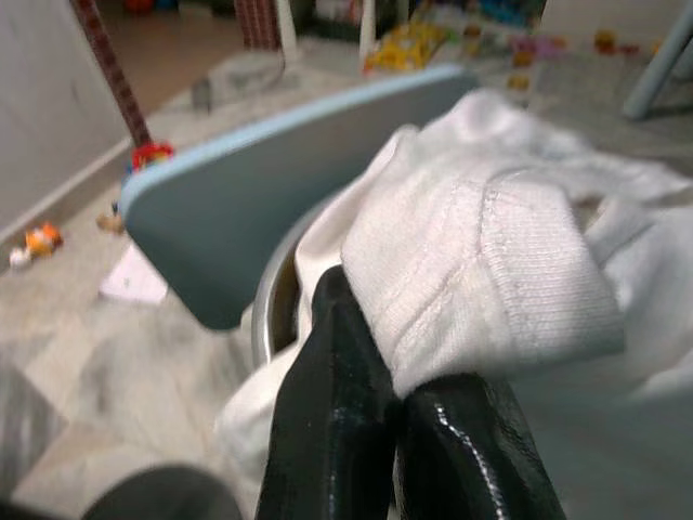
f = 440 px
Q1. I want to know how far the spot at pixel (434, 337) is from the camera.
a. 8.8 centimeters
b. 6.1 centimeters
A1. b

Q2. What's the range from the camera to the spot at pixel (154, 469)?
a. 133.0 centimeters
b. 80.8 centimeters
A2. b

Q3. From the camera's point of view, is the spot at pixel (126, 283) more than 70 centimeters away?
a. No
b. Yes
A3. b

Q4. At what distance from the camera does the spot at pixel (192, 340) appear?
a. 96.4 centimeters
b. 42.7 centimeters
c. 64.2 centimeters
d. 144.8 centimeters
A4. a

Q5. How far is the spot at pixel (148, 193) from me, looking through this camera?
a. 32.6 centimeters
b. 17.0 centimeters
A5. a

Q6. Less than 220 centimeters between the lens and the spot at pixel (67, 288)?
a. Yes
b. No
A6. a

